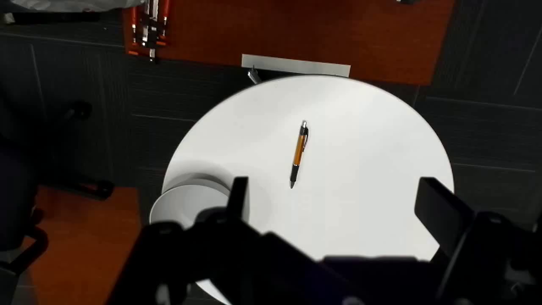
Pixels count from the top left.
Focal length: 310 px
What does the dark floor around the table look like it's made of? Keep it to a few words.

Dark carpet or wood-look planks

Compare point (70, 45) with point (55, 264): which one is closer to the camera? Use a full sentence.

Between point (55, 264) and point (70, 45), the nearer to the camera turns out to be point (70, 45).

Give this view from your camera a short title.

Round White Tabletop from Above

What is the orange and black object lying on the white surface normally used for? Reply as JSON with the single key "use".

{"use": "writing"}

Which one is deeper in the image, point (108, 261) or point (218, 170)? Use a full sentence.

Of point (218, 170) and point (108, 261), the more remote from the camera is point (108, 261).

Tell me how far into the scene point (358, 23) sits, measured from the camera. In cm, please. Use a full sentence.

The depth at point (358, 23) is 118.3 cm.

Point (347, 48) vs the bowl at pixel (186, 203): how much deeper into the scene is the first (cm)? Use a full sentence.

Compared with the bowl at pixel (186, 203), point (347, 48) is farther from the lens by 59.2 cm.

